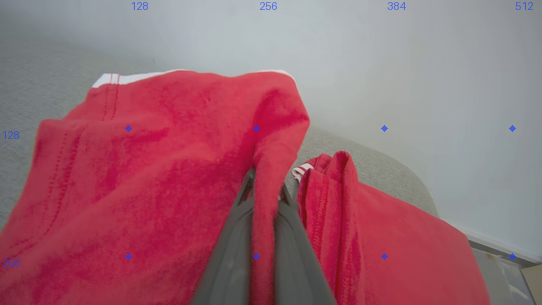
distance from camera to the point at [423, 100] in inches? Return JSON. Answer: {"estimate_in": 15}
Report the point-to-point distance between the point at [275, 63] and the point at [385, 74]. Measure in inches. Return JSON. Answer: {"estimate_in": 7}
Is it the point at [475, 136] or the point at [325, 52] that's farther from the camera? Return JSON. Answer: {"estimate": "point at [475, 136]"}
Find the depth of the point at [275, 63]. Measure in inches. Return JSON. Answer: {"estimate_in": 15}
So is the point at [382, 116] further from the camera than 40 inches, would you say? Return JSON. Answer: {"estimate": false}
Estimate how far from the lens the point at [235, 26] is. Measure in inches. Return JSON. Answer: {"estimate_in": 13}
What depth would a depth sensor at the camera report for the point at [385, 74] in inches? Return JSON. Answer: {"estimate_in": 14}
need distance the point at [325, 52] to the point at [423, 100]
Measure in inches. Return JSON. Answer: {"estimate_in": 8}
